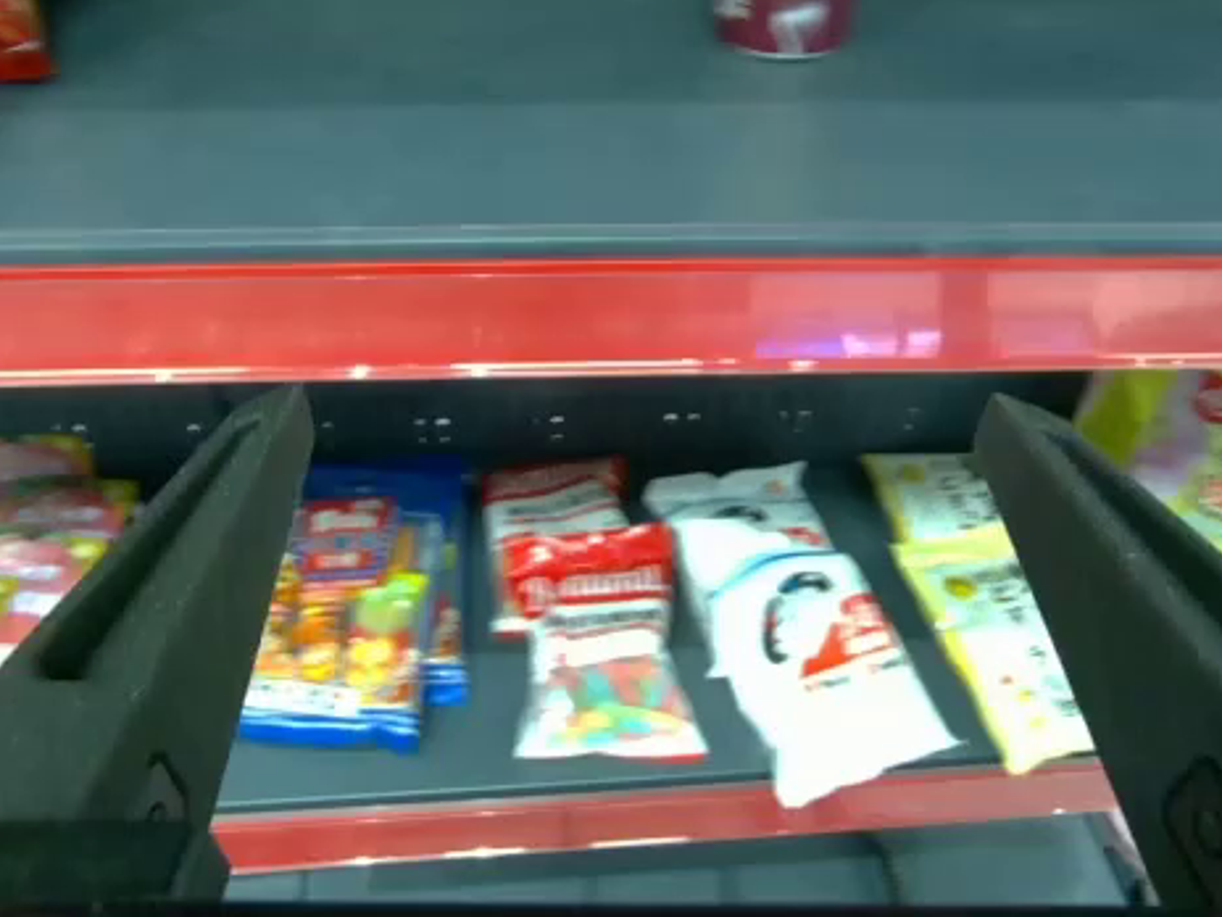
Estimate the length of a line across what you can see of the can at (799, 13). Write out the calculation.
Real size ≈ 5.7 cm
Endpoints: (715, 13), (851, 13)
Size in the image = 851 - 715 = 136 px
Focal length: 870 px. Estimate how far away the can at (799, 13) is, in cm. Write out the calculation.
Distance from the camera = focal length · real size / size in the image = 870 · 5.7 / 136 = 36.5 cm
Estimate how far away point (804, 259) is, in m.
0.265
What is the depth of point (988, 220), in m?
0.276
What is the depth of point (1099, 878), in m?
0.793
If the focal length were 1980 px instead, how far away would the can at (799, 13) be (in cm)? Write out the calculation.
Distance from the camera = focal length · real size / size in the image = 1980 · 5.7 / 136 = 83.0 cm
